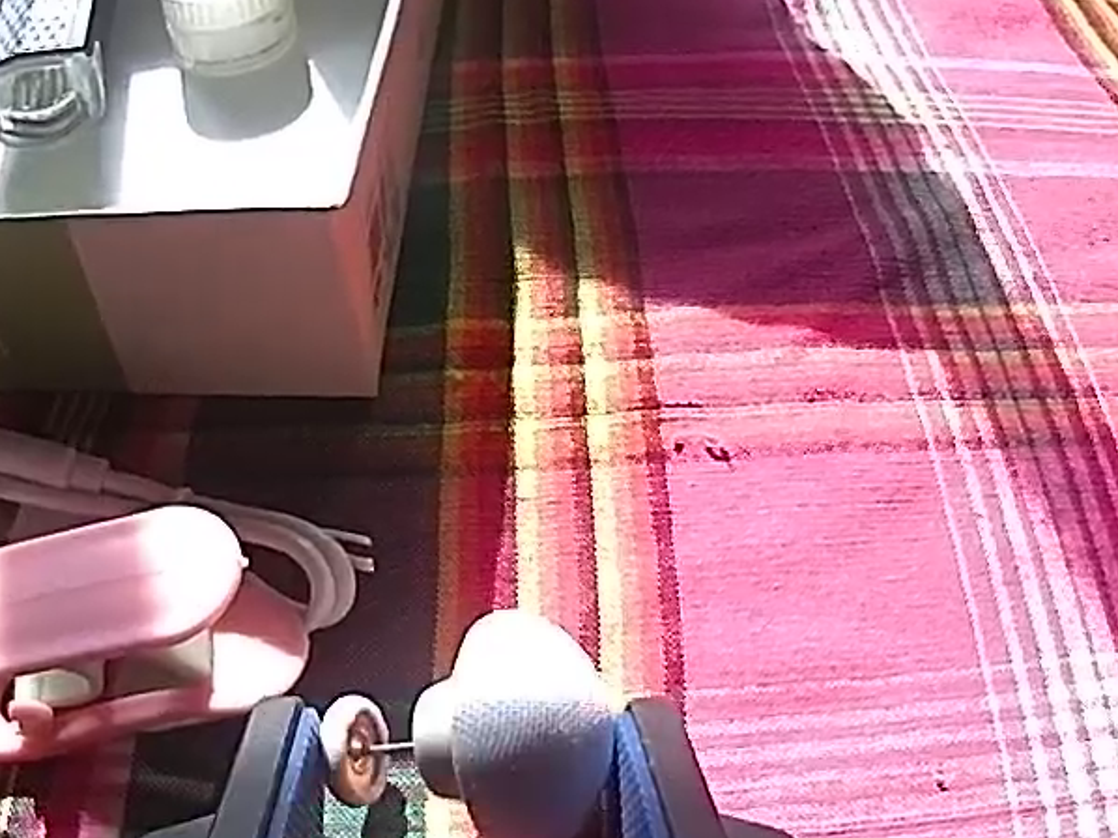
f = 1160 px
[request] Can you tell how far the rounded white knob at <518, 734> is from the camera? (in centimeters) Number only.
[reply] 10.9
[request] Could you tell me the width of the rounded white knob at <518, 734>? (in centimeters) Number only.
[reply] 2.0
